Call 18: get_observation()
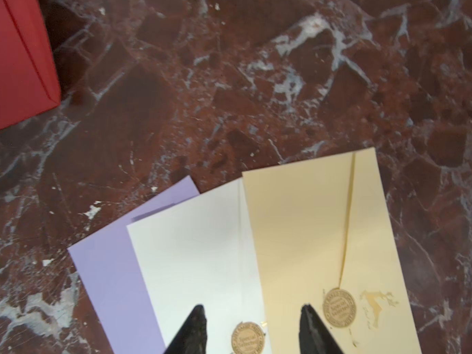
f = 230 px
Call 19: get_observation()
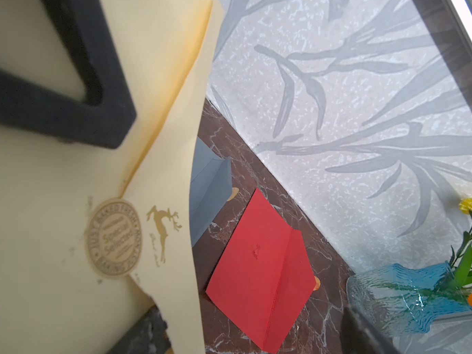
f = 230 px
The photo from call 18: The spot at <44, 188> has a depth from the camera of 20.1 centimetres.
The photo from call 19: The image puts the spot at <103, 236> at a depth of 8.4 centimetres.
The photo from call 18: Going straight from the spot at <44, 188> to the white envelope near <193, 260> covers 13.6 centimetres.
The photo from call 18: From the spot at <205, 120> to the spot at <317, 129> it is 9.5 centimetres.
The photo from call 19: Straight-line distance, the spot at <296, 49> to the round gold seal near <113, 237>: 44.5 centimetres.
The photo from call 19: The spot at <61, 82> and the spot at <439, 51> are 50.6 centimetres apart.
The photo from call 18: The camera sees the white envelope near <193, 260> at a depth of 18.1 centimetres.
